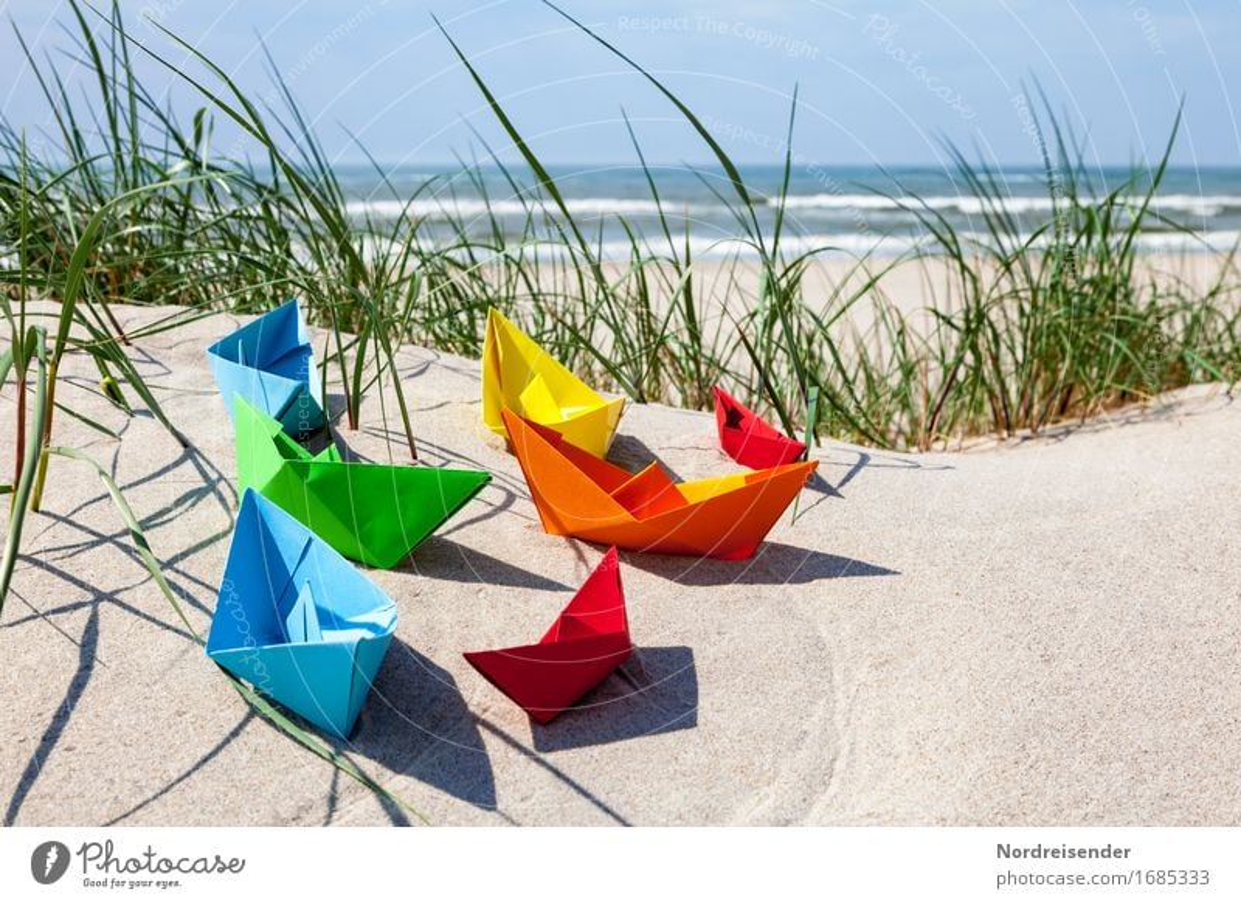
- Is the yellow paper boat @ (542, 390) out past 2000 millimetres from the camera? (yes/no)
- no
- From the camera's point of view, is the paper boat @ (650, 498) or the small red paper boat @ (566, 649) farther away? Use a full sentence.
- As for the small red paper boat @ (566, 649) and the paper boat @ (650, 498), the farther away is the paper boat.
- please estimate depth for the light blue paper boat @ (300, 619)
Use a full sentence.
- The z-distance from the camera to the light blue paper boat @ (300, 619) is 1047 millimetres.
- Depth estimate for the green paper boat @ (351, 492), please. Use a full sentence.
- The green paper boat @ (351, 492) is at a depth of 1122 millimetres.
